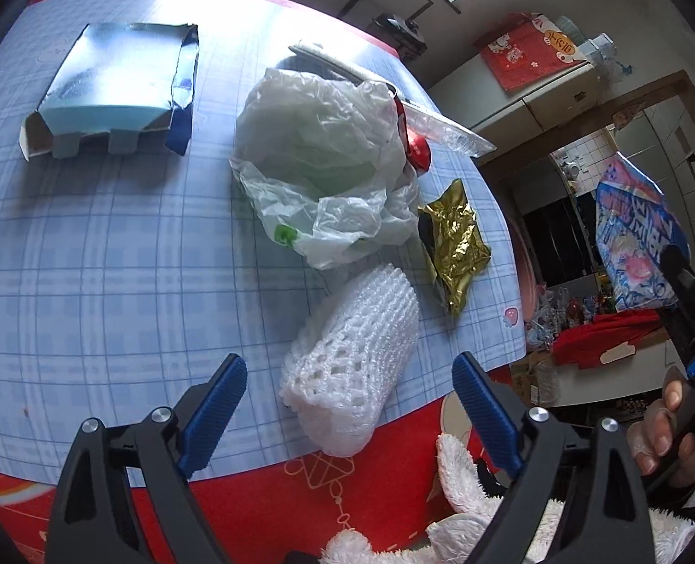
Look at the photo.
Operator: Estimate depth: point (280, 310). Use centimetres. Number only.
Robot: 18.4
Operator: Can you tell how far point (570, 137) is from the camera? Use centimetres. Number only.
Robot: 134.8
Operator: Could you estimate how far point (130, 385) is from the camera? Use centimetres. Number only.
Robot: 11.5
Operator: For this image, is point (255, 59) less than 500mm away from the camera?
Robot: Yes.
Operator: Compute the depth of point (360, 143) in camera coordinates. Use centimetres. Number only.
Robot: 17.5
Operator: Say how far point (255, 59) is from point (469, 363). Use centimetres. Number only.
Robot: 34.2
